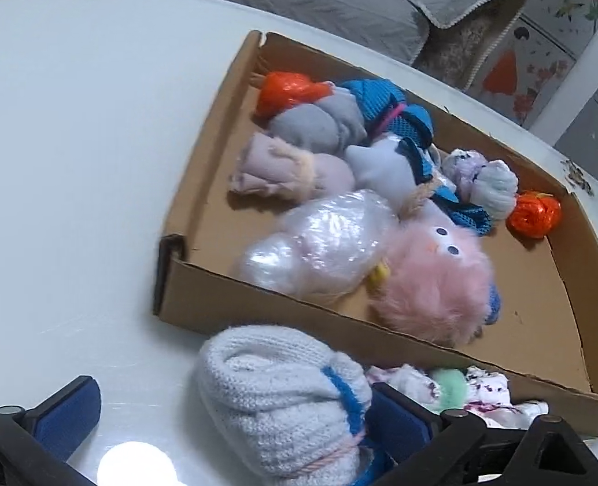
Input: Say which is more distant from the camera: the spot at pixel [96, 302] or the spot at pixel [332, 79].
Output: The spot at pixel [332, 79]
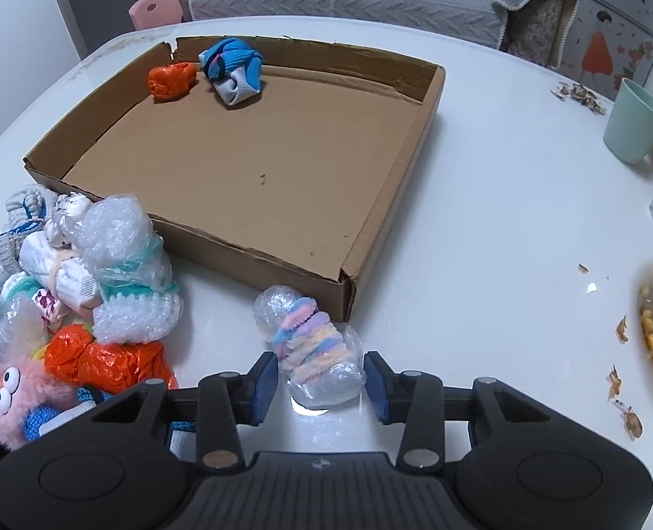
Input: Say which is more distant from the camera: the table located at [483, 198] or the spot at pixel [276, 417].
Output: The table located at [483, 198]
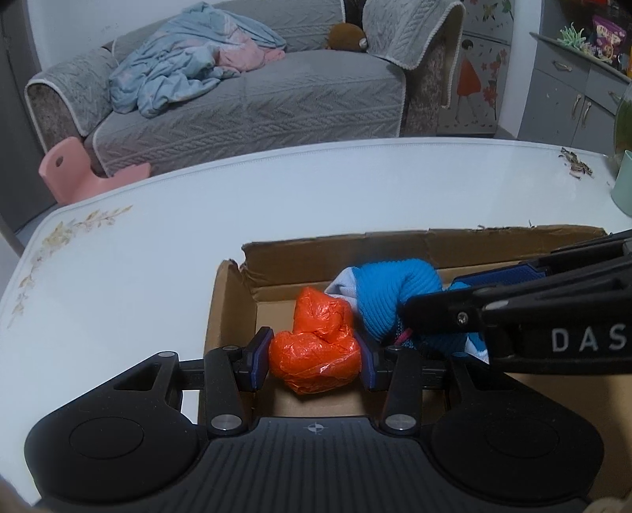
Input: Say which is more distant from the camera: the spot at pixel [131, 98] or the orange plastic bag located at [316, 347].
Output: The spot at pixel [131, 98]
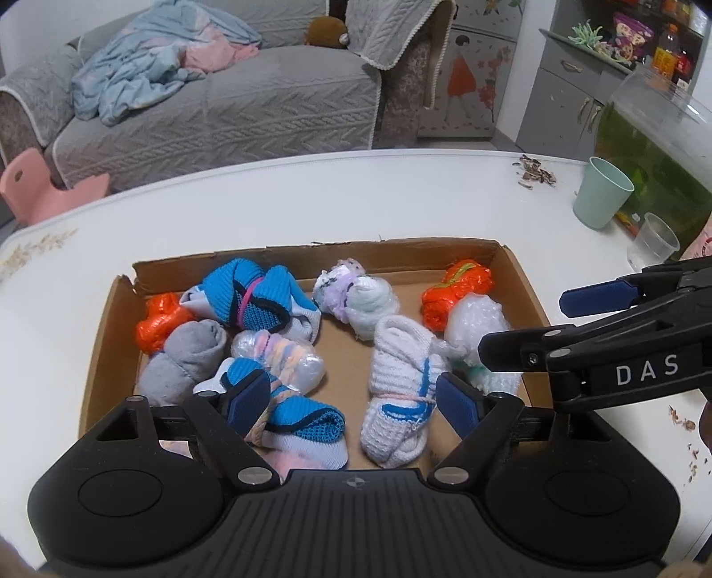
Input: Say which is more distant from the camera: the mint green cup located at [601, 194] or the blue roll located at [307, 423].
Output: The mint green cup
